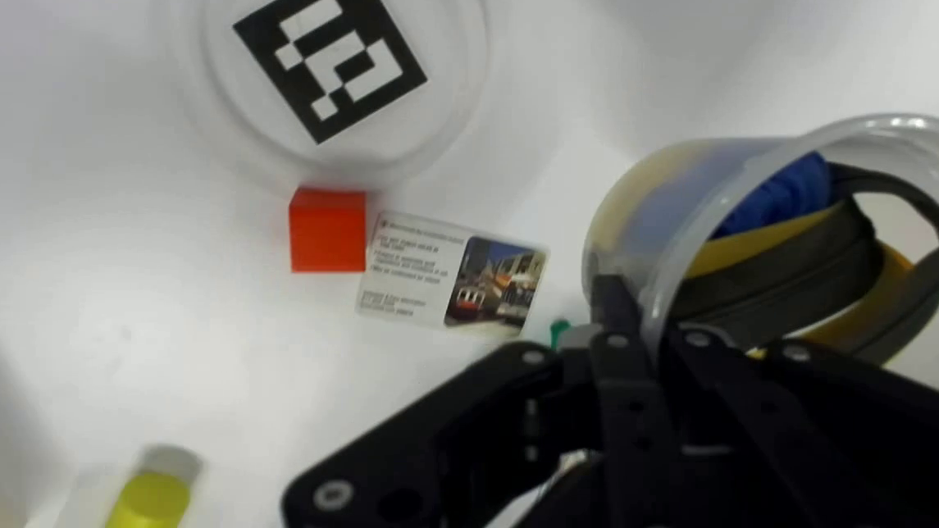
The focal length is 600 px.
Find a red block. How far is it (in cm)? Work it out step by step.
Pixel: (330, 231)
Endpoints: (326, 272), (328, 189)
Apparent span = √((328 − 326)² + (272 − 189)²) = 83 px
Real span ≈ 3.6 cm
Depth = focal length × real span ÷ apparent span = 600 × 3.6 ÷ 83 = 26.0 cm
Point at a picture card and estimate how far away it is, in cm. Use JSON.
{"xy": [453, 273], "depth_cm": 29.3}
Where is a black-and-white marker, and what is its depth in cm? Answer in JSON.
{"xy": [331, 48], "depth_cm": 24.6}
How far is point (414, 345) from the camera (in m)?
0.303
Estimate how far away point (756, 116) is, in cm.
29.9
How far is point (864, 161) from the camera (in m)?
0.173
